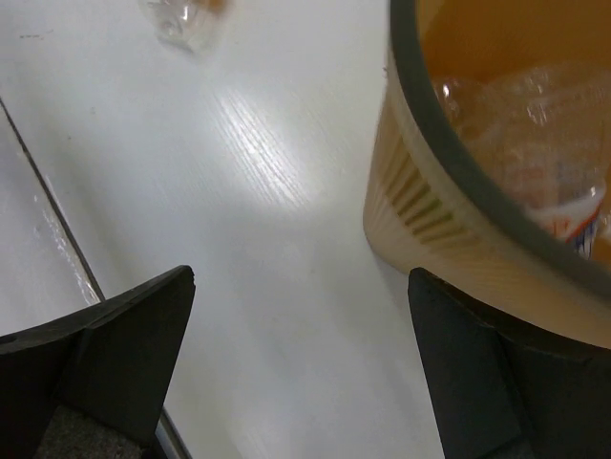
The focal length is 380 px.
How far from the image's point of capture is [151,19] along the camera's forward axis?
0.436 m

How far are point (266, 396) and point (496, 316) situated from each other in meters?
0.323

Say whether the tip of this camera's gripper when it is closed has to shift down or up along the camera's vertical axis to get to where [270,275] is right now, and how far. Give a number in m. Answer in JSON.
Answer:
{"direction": "down", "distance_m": 0.031}

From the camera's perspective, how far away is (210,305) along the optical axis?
1.252 ft

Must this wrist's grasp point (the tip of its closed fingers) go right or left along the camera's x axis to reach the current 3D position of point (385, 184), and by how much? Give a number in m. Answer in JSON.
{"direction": "right", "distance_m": 0.042}

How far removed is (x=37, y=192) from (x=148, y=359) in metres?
0.395

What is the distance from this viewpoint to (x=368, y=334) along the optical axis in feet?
1.227

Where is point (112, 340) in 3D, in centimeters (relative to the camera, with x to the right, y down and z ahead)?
(-4.9, 2.8, 9.0)

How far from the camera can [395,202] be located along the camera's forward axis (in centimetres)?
18.4

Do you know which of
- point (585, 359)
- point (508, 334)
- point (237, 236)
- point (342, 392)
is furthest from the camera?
point (237, 236)

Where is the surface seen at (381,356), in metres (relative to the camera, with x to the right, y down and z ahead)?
(0.067, 0.128, 0.370)

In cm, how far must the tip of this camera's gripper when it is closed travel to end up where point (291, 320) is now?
24.1

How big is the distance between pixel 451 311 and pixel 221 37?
0.432 meters

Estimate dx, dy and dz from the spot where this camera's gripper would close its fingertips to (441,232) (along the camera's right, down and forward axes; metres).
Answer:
(0.059, -0.017, 0.006)

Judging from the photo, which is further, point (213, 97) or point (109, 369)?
point (213, 97)

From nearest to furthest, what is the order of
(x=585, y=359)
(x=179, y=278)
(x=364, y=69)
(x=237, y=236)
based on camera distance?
(x=585, y=359) < (x=179, y=278) < (x=237, y=236) < (x=364, y=69)

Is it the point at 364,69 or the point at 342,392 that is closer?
the point at 342,392

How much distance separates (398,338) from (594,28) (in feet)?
0.980

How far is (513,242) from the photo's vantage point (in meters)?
0.089

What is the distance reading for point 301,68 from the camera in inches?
16.59

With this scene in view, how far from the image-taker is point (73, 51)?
43.2cm

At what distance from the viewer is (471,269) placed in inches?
6.79

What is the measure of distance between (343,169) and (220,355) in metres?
0.229

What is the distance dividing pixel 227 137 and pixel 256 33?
0.422ft

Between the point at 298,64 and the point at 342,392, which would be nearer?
the point at 342,392

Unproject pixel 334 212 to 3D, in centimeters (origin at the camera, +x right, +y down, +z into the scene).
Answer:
(2.2, -1.5, 39.4)

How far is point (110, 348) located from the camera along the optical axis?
89mm
